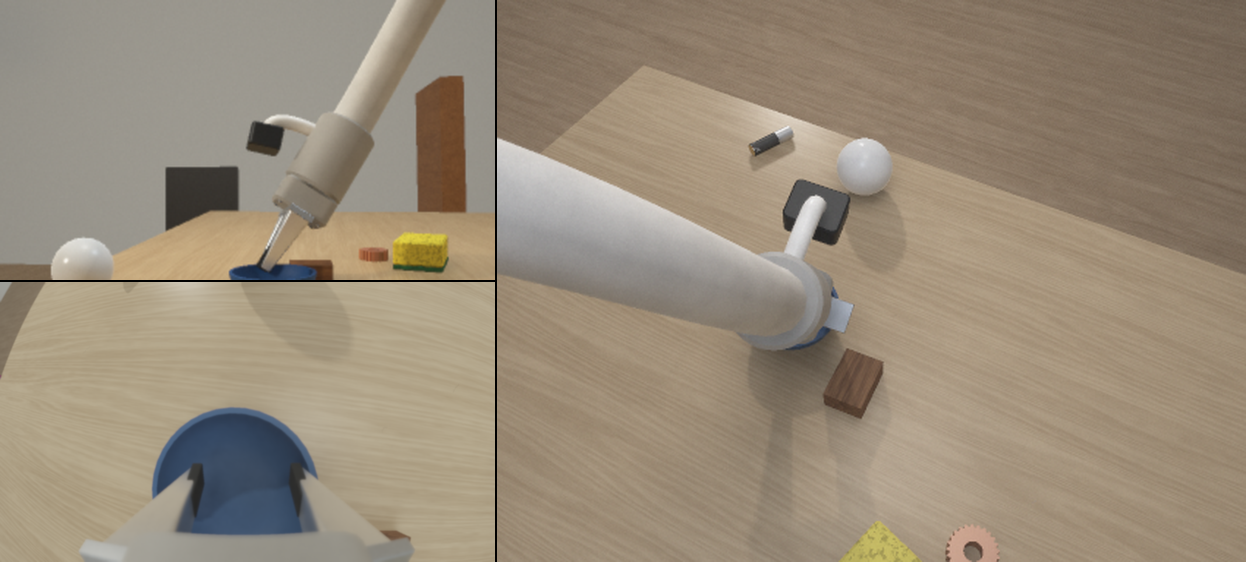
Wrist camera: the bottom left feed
The distance separating the bowl at (236, 471) and the spot at (140, 294) is roughly 17.6 cm.
The Euclidean distance from the spot at (243, 374) to the spot at (19, 334) measures 34.8 cm.
The distance from the camera to the spot at (140, 294) minus the distance to the bowl at (236, 471) comes out to 5.3 cm.
Between the spot at (317, 366) and the spot at (254, 377), the distance is 3.9 cm.
